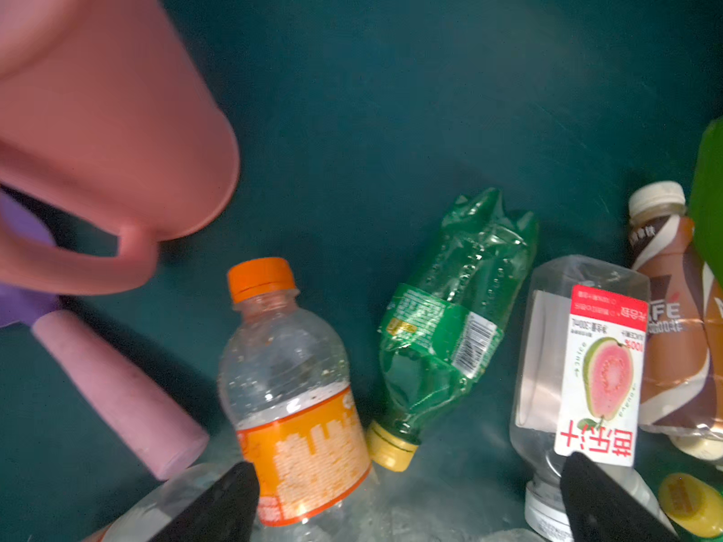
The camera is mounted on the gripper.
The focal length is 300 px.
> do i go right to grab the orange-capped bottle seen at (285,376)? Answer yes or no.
no
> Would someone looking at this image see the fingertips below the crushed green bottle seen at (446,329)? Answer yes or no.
yes
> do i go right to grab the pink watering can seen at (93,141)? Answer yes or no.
no
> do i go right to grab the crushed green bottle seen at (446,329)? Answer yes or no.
yes
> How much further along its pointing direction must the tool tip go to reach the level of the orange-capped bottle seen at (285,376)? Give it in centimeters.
4.7 cm
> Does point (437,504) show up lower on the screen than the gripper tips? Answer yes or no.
yes
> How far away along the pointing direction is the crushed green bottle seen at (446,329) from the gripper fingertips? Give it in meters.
0.087 m
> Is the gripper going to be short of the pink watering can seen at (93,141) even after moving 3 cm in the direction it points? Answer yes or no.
yes
